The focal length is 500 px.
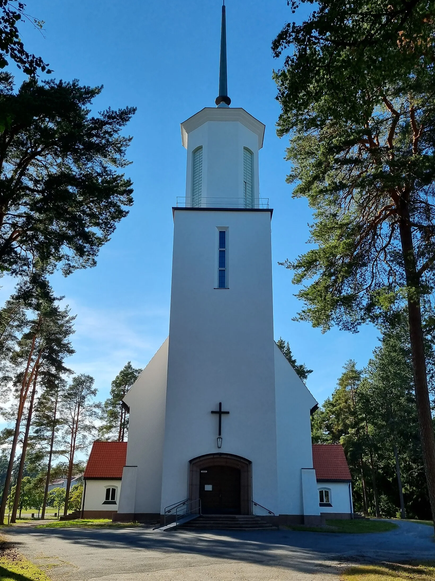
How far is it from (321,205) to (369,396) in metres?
28.8

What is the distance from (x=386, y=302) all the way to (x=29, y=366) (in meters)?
22.0

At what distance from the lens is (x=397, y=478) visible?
124 feet

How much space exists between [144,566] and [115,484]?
2142 cm

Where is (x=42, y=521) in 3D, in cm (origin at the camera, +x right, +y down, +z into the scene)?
(-1207, 1596, 3509)

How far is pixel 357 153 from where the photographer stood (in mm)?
12675

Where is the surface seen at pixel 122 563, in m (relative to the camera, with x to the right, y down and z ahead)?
(-1.79, 5.14, 9.53)

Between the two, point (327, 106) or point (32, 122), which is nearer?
point (327, 106)

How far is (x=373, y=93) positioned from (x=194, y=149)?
671 inches

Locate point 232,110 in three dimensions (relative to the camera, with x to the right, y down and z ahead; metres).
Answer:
(0.71, -8.55, 23.83)

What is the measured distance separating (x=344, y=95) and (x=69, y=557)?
9883mm

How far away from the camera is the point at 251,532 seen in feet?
54.8

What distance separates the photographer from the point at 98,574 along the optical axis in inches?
328

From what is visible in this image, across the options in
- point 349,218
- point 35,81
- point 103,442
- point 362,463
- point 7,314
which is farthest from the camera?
point 362,463

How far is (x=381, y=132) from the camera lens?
498 inches

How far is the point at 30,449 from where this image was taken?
36.5m

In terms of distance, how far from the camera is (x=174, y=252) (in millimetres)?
22628

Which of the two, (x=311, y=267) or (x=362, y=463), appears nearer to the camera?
(x=311, y=267)

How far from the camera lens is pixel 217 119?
78.4 feet

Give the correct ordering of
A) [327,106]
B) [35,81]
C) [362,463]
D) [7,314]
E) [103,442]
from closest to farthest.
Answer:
[327,106] < [35,81] < [7,314] < [103,442] < [362,463]

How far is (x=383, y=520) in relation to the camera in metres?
31.4

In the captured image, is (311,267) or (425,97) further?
(311,267)

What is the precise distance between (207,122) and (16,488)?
2191cm
